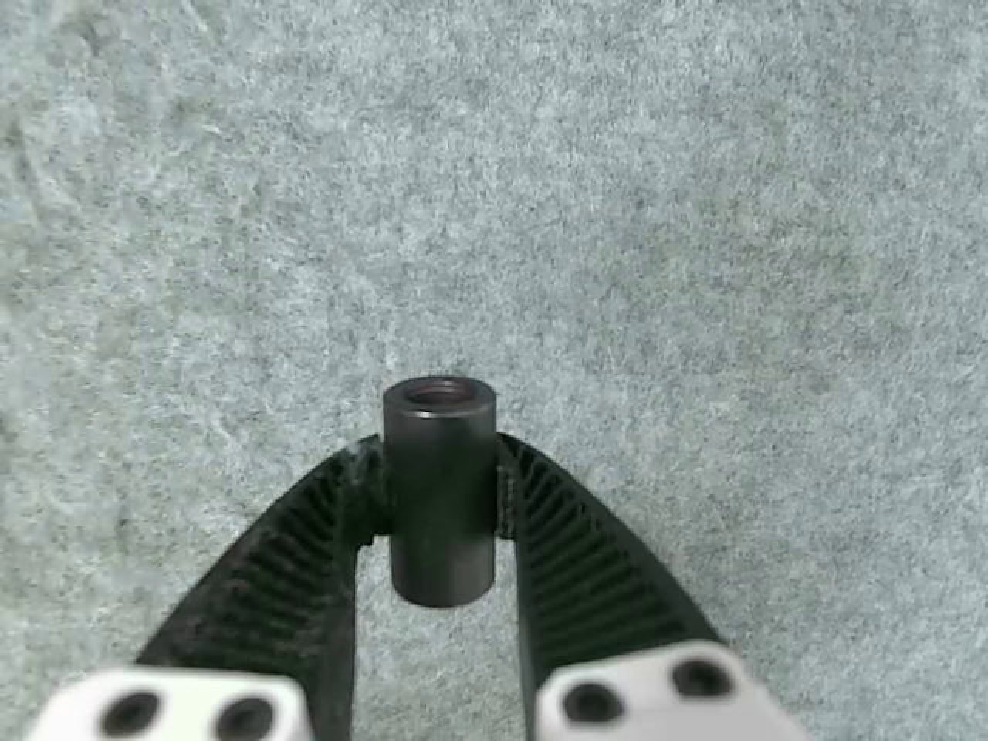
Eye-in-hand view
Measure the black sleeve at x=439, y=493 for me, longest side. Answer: roughly 1.7 inches
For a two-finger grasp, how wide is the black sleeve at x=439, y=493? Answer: roughly 0.8 inches
